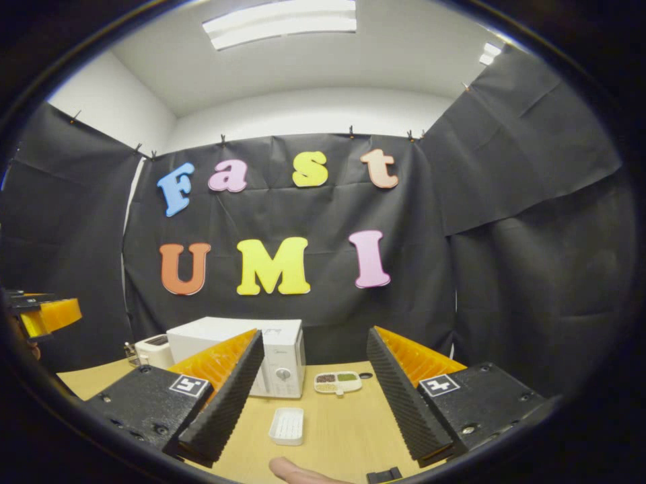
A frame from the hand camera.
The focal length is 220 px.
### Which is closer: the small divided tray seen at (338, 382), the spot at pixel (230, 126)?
The small divided tray seen at (338, 382)

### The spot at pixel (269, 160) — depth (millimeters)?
1152 mm

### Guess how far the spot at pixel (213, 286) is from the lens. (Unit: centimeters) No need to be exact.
97 cm

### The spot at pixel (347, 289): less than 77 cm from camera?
No

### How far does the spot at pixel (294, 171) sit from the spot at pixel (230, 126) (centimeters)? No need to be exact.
108 cm

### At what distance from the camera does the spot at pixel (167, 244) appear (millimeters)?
992 mm

